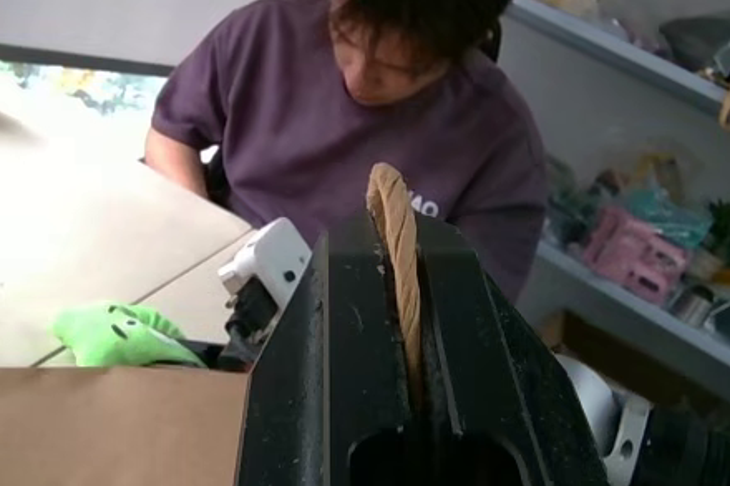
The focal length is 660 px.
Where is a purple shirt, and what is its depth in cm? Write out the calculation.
Pixel: (257, 93)
Opposite edges: (175, 73), (544, 192)
Span in the image = sqrt((544 - 175)^2 + (192 - 73)^2) = 388 px
Physical span: about 56.0 cm
Depth = focal length * physical span / span in the image = 660 * 56.0 / 388 = 95.3 cm
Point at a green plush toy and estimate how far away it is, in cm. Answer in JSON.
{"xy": [103, 334], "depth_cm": 35.7}
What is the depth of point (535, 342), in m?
0.068
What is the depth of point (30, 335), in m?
0.389
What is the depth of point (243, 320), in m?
0.311
